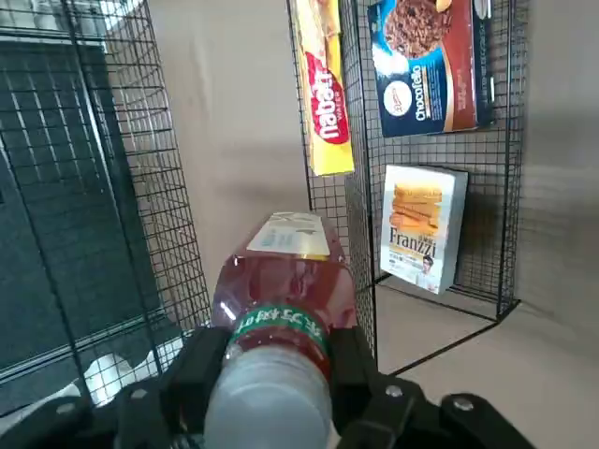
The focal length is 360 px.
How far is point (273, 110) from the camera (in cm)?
70.5
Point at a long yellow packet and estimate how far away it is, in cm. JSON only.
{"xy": [329, 142], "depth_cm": 32.4}
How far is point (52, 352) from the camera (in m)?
1.512
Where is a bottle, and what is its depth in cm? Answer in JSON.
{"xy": [265, 409], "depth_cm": 9.5}
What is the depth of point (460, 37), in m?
0.358
